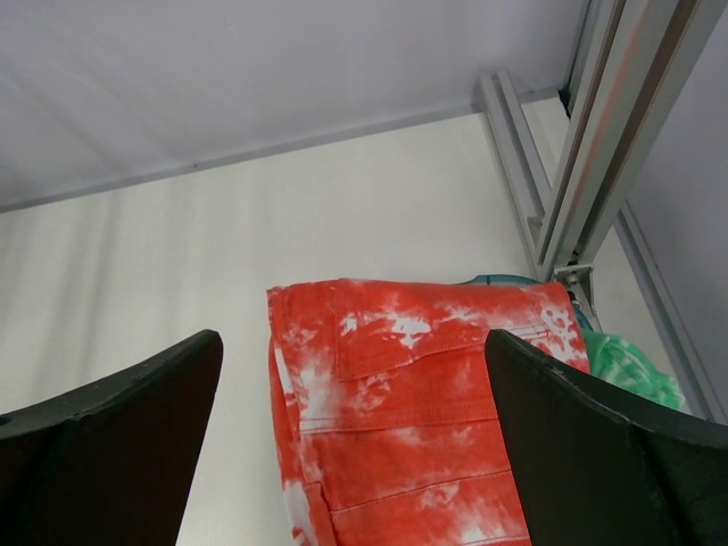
<question>Can you measure the spot at (x=601, y=365) to the trousers at (x=410, y=421)?</question>
<answer>About 5.9 in.</answer>
<question>Can you measure the spot at (x=127, y=348) to the spot at (x=552, y=71)?</question>
<answer>About 26.3 in.</answer>
<question>Can you measure the spot at (x=292, y=145) to the spot at (x=512, y=217)?</question>
<answer>About 13.3 in.</answer>
<question>Can you measure the spot at (x=466, y=315) to the spot at (x=637, y=447)?</question>
<answer>About 9.8 in.</answer>
